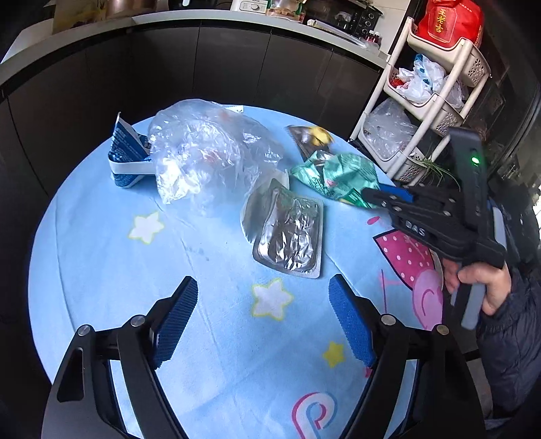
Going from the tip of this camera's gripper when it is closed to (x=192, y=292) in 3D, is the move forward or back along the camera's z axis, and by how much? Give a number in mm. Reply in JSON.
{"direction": "back", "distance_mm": 22}

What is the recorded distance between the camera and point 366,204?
0.243 metres

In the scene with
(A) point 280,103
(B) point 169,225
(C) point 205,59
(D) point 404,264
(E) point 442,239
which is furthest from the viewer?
(A) point 280,103

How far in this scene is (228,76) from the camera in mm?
746

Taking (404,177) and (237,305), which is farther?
(404,177)

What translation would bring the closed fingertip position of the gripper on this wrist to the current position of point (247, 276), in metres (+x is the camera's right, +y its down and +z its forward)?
(-0.016, 0.009, 0.048)

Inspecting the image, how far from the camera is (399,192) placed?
0.206m

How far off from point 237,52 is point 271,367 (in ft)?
3.339

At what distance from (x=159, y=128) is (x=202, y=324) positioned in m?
0.165

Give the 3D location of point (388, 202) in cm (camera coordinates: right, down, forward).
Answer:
(13.1, -2.6, 19.1)

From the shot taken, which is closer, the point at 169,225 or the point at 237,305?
the point at 237,305

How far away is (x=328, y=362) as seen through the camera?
14.7 centimetres

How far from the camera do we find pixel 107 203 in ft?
0.594

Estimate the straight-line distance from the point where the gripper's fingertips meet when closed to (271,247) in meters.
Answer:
0.060

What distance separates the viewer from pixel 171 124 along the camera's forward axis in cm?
14.6

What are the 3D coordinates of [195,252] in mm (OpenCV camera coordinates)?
(-63, 23, 180)

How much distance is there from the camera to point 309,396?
0.126 m

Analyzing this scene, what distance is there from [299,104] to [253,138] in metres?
0.918

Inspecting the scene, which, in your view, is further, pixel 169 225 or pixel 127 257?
pixel 169 225

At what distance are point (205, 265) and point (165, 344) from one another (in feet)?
0.354

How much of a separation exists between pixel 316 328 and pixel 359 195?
0.539 feet

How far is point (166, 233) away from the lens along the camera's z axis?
0.598ft

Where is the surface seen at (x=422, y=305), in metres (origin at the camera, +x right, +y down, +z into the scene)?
(0.202, 0.101, 0.195)

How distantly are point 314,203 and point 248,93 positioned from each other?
0.872m

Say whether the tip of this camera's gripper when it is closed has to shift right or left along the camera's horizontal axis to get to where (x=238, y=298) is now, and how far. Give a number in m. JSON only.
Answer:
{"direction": "left", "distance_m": 0.022}

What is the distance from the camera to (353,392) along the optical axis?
0.429ft

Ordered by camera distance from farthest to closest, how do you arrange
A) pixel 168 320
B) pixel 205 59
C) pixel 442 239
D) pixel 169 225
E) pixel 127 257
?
pixel 205 59 > pixel 169 225 > pixel 127 257 > pixel 442 239 > pixel 168 320
